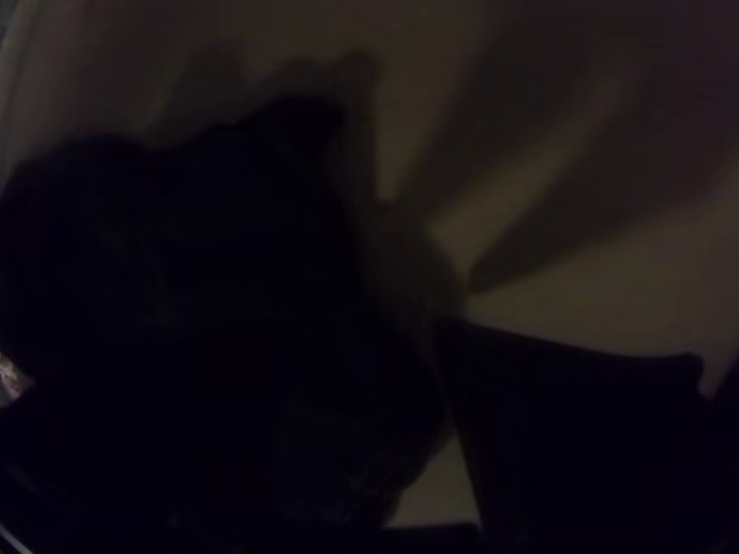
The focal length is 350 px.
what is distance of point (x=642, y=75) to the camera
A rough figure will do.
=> The distance between the lens and point (x=642, y=75) is 0.09 m.
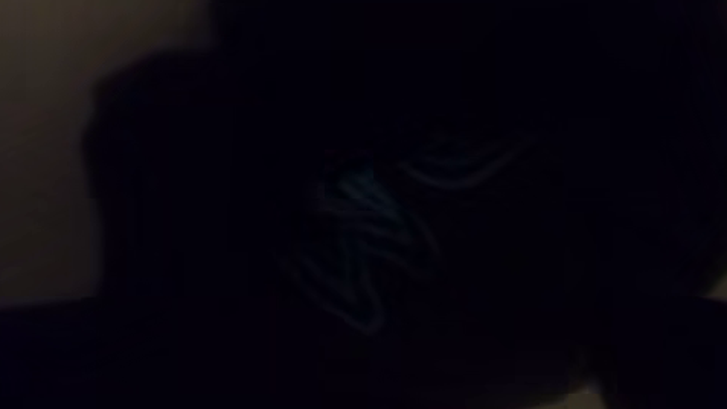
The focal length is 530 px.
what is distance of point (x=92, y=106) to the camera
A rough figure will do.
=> The distance between the lens and point (x=92, y=106) is 0.26 m.
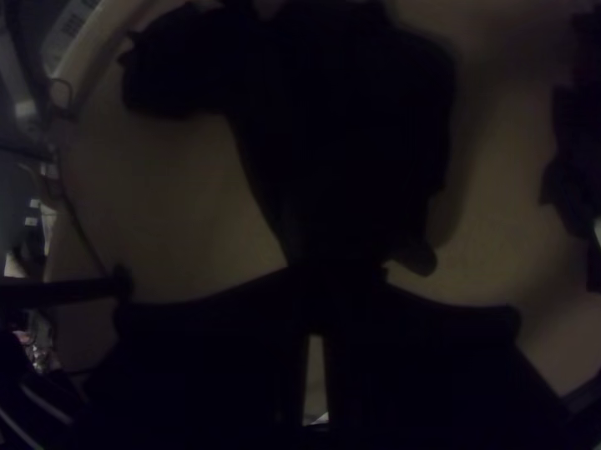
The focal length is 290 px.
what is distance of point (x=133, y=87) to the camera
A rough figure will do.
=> The distance between the lens and point (x=133, y=87) is 0.33 m.
